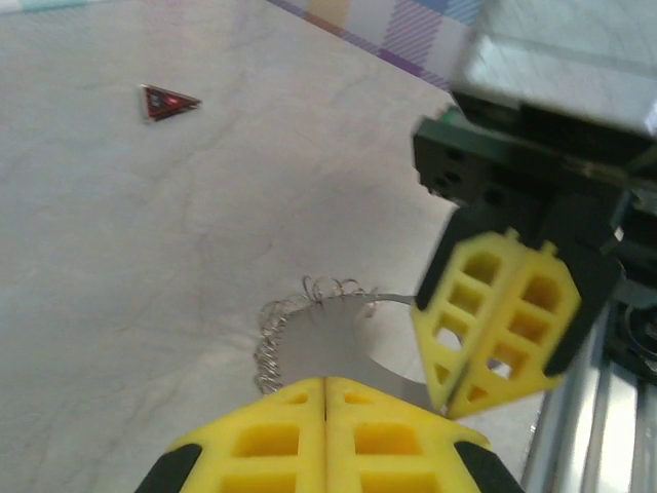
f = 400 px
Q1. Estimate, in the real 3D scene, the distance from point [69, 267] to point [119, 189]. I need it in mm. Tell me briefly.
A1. The estimated distance from point [119, 189] to point [69, 267] is 87 millimetres.

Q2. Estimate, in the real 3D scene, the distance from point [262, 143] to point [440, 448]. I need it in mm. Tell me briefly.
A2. The estimated distance from point [440, 448] to point [262, 143] is 401 millimetres.

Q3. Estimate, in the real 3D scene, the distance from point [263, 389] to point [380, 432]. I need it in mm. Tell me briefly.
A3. The estimated distance from point [380, 432] to point [263, 389] is 196 millimetres.

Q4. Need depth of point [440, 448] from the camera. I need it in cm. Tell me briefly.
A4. The distance between the lens and point [440, 448] is 6.2 centimetres.

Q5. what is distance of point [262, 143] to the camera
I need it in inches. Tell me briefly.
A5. Looking through the camera, point [262, 143] is about 16.9 inches away.

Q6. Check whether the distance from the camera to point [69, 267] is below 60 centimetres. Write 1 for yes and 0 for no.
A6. 1

